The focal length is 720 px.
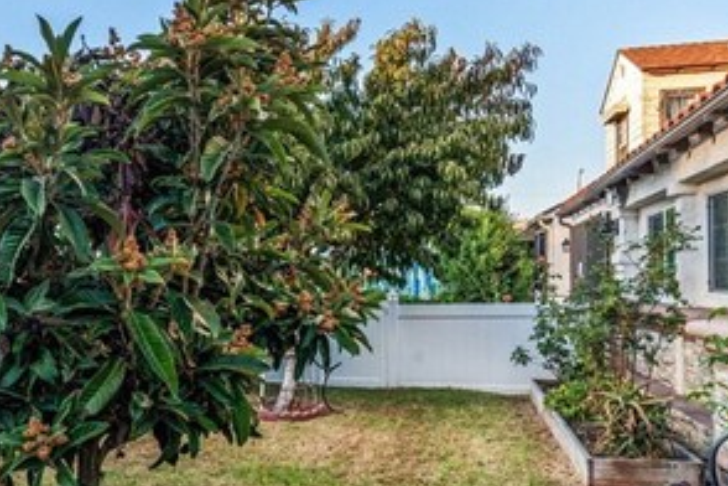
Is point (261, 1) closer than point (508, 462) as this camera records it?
Yes

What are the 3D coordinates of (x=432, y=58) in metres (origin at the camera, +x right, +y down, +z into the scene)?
(0.85, -2.51, 10.29)

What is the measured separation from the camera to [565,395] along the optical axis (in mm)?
7575

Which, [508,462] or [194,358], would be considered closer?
[194,358]

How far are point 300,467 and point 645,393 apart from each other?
9.90ft

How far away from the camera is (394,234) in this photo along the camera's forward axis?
32.1 feet

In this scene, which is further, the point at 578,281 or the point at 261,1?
the point at 578,281

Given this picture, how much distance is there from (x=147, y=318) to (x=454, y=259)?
8.90 metres

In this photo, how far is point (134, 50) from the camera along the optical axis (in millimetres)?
2974

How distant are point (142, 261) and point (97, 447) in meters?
1.08

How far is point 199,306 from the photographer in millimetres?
2624

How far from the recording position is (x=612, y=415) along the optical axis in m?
6.25

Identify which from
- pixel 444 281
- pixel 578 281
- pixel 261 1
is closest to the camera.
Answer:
pixel 261 1

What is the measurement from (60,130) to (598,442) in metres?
5.28

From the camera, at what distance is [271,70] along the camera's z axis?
9.73ft

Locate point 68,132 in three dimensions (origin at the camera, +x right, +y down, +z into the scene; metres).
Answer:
(-1.05, -0.39, 2.45)

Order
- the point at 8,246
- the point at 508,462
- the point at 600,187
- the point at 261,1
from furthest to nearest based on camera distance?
the point at 600,187
the point at 508,462
the point at 261,1
the point at 8,246

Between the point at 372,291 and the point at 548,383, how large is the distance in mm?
7258

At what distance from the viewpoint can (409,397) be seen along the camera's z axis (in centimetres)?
987

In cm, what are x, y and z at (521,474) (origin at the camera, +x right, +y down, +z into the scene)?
(126, 192, 619)

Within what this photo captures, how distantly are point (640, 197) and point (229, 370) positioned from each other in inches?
429

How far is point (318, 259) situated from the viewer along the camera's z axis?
3.34 m

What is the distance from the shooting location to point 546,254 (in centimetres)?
2591
